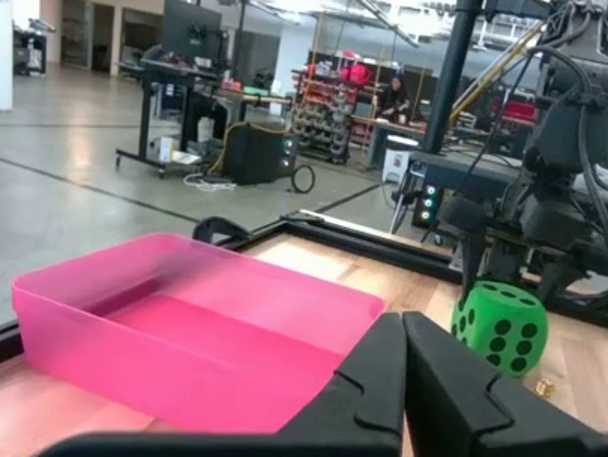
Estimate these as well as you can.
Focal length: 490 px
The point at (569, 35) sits 2ft from the camera.
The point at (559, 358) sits 2ft from the camera.
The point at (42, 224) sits 10ft from the camera.
